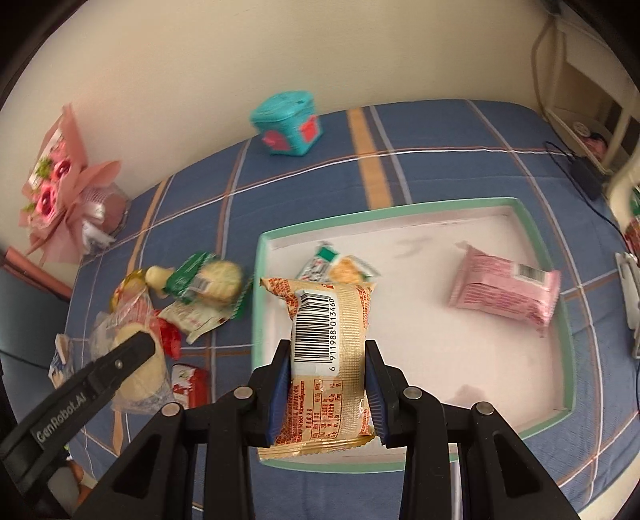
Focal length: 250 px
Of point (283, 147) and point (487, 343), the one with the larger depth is point (283, 147).
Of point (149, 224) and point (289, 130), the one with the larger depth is point (149, 224).
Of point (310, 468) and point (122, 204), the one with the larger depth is point (122, 204).
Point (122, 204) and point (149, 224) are 19.1 cm apart.
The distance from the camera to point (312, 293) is 11.3 cm.
